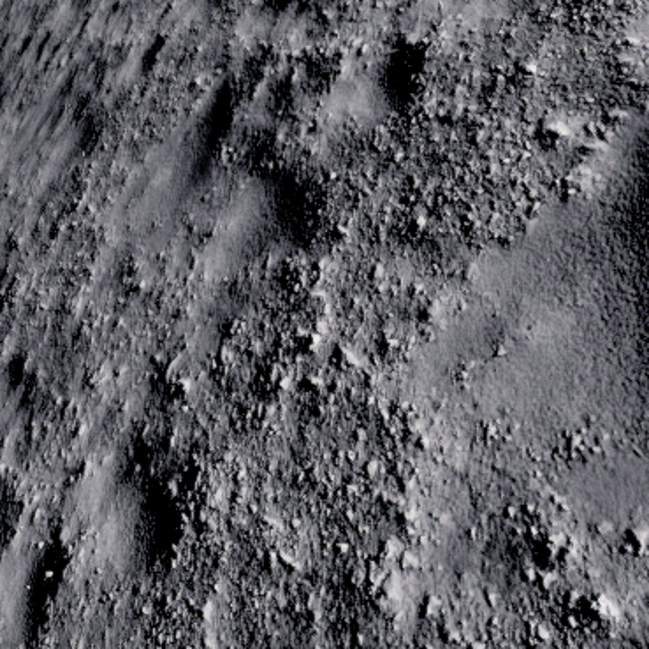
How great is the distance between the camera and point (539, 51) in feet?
11.2

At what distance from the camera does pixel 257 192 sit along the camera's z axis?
4.47m

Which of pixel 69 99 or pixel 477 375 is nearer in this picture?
pixel 477 375

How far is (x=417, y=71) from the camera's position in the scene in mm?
4028

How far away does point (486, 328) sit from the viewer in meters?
2.64

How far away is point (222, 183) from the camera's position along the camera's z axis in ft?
15.9

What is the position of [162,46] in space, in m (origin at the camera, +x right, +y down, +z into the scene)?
(-1.70, -2.97, 7.17)

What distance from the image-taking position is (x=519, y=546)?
2005mm

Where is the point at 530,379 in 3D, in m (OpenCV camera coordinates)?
(0.90, 0.24, 2.35)

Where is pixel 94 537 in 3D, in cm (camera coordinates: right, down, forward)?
(-144, 137, 363)

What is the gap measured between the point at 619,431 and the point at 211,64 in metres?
5.43

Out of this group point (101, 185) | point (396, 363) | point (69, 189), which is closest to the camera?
point (396, 363)

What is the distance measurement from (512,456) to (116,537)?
8.30 feet

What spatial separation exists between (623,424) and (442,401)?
823mm

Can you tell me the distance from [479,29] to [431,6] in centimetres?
61

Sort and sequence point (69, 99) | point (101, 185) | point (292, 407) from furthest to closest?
point (69, 99)
point (101, 185)
point (292, 407)

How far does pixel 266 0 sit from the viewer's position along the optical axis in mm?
6054

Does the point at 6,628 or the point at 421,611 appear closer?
the point at 421,611

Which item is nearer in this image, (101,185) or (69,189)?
(101,185)

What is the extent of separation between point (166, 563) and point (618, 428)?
2491 millimetres

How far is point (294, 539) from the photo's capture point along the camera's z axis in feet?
8.79

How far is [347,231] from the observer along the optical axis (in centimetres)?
364

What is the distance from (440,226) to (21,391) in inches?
155
